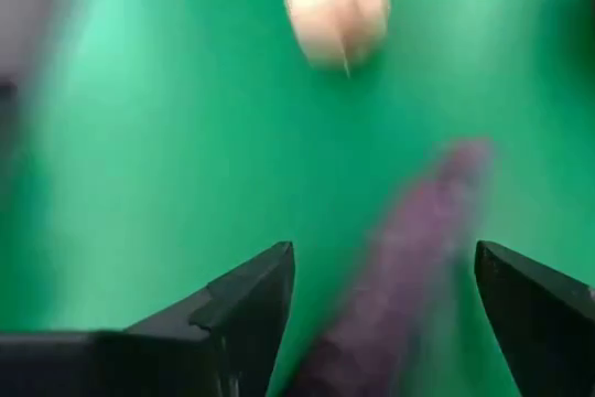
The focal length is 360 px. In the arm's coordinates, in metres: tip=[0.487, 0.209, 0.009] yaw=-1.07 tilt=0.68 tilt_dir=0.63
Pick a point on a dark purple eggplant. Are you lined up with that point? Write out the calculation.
Dark purple eggplant: pixel (402, 275)
Where the gripper would land, going straight down: (386, 264)
Error right in the picture ≈ 0.005 m
Error up in the picture ≈ -0.004 m
Picture right, in the arm's axes = (cos(yaw), sin(yaw)) = (cos(-1.07), sin(-1.07)) = (0.480, -0.877)
Picture up, in the arm's axes = (-sin(yaw), cos(yaw)) = (0.877, 0.480)
Move = error right × picture right + error up × picture up = 0.005 × (0.480, -0.877) + (-0.004) × (0.877, 0.480) = (-0.001, -0.006) m
New position = tip + move = (0.487, 0.209) + (-0.001, -0.006) = (0.486, 0.203) m
Length of the move = √((-0.001)² + (-0.006)²) = 0.006 m
Lined up (within 0.02 m)? 0.006 < 0.02, so yes
